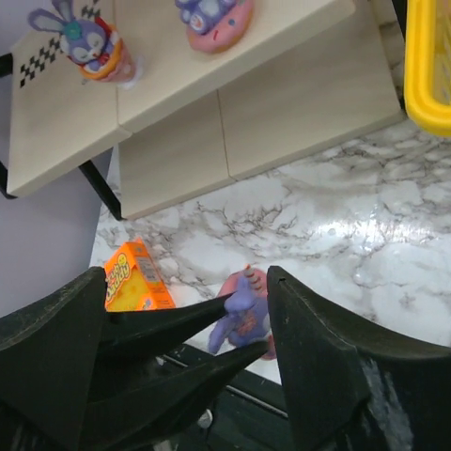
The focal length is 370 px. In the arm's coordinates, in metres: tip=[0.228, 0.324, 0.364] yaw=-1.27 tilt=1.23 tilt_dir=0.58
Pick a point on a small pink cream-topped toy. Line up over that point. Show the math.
Small pink cream-topped toy: pixel (218, 23)
Going straight down, the gripper lands at: (252, 286)
Error right in the image ≈ -0.034 m
Error up in the image ≈ 0.204 m
Image right, in the arm's axes = (cos(yaw), sin(yaw)) = (cos(-1.27), sin(-1.27)) = (0.296, -0.955)
Image up, in the arm's axes = (-sin(yaw), cos(yaw)) = (0.955, 0.296)
Move = error right · image right + error up · image up = -0.034 · (0.296, -0.955) + 0.204 · (0.955, 0.296) = (0.185, 0.093) m
New position = tip + move = (0.228, 0.324) + (0.185, 0.093) = (0.413, 0.417) m
Distance to move = √(0.185² + 0.093²) = 0.207 m
Lined up to begin with (within 0.02 m)? 0.207 ≥ 0.02, so no
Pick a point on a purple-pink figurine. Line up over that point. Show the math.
Purple-pink figurine: pixel (245, 324)
Going straight down, the gripper lands at: (252, 286)
Error right in the image ≈ -0.016 m
Error up in the image ≈ -0.019 m
Image right, in the arm's axes = (cos(yaw), sin(yaw)) = (cos(-1.27), sin(-1.27)) = (0.296, -0.955)
Image up, in the arm's axes = (-sin(yaw), cos(yaw)) = (0.955, 0.296)
Move = error right · image right + error up · image up = -0.016 · (0.296, -0.955) + (-0.019) · (0.955, 0.296) = (-0.023, 0.010) m
New position = tip + move = (0.228, 0.324) + (-0.023, 0.010) = (0.205, 0.334) m
Distance to move = √((-0.023)² + 0.010²) = 0.025 m
Lined up to begin with (within 0.02 m)? 0.025 ≥ 0.02, so no
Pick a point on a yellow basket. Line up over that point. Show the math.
Yellow basket: pixel (449, 32)
Going straight down, the gripper lands at: (252, 286)
Error right in the image ≈ 0.104 m
Error up in the image ≈ 0.161 m
Image right, in the arm's axes = (cos(yaw), sin(yaw)) = (cos(-1.27), sin(-1.27)) = (0.296, -0.955)
Image up, in the arm's axes = (-sin(yaw), cos(yaw)) = (0.955, 0.296)
Move = error right · image right + error up · image up = 0.104 · (0.296, -0.955) + 0.161 · (0.955, 0.296) = (0.185, -0.052) m
New position = tip + move = (0.228, 0.324) + (0.185, -0.052) = (0.413, 0.272) m
Distance to move = √(0.185² + (-0.052)²) = 0.192 m
Lined up to begin with (within 0.02 m)? 0.192 ≥ 0.02, so no
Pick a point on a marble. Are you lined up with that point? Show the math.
Marble: pixel (382, 220)
Going straight down, the gripper lands at: (252, 286)
Error right in the image ≈ 0.012 m
Error up in the image ≈ 0.096 m
Image right, in the arm's axes = (cos(yaw), sin(yaw)) = (cos(-1.27), sin(-1.27)) = (0.296, -0.955)
Image up, in the arm's axes = (-sin(yaw), cos(yaw)) = (0.955, 0.296)
Move = error right · image right + error up · image up = 0.012 · (0.296, -0.955) + 0.096 · (0.955, 0.296) = (0.095, 0.017) m
New position = tip + move = (0.228, 0.324) + (0.095, 0.017) = (0.323, 0.341) m
Distance to move = √(0.095² + 0.017²) = 0.097 m
Lined up (within 0.02 m)? 0.097 ≥ 0.02, so no
